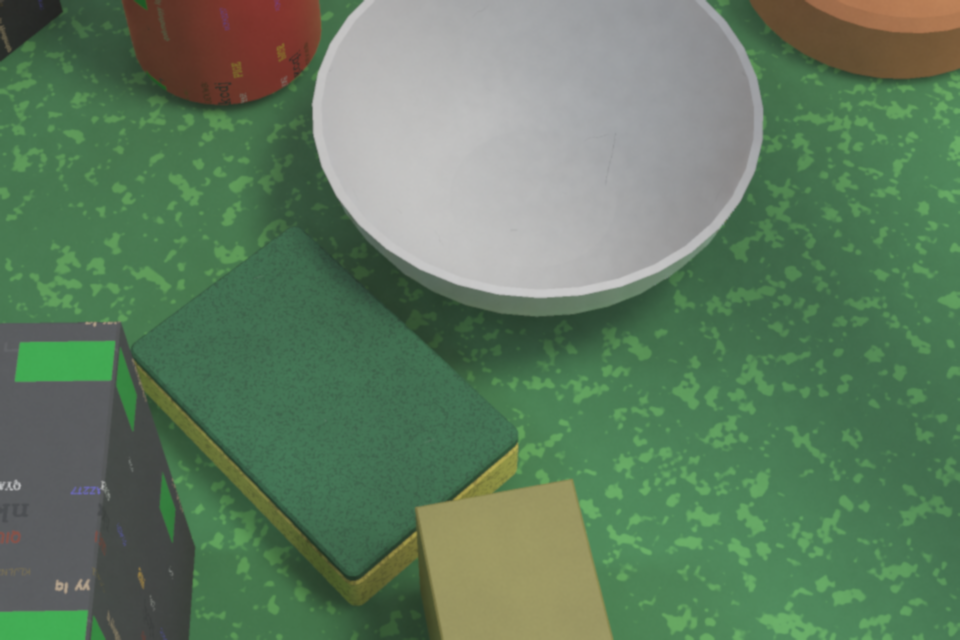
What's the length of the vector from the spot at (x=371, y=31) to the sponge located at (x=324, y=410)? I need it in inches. 5.7 inches
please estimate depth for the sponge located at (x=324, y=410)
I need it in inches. 22.8 inches
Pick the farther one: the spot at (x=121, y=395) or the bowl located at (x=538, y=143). The bowl located at (x=538, y=143)
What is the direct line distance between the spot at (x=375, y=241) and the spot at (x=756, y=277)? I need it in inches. 5.8 inches
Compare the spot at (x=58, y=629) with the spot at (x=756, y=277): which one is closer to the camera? The spot at (x=58, y=629)
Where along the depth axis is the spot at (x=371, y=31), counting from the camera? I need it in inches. 25.0 inches
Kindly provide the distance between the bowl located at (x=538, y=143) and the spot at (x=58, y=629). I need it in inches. 12.2 inches
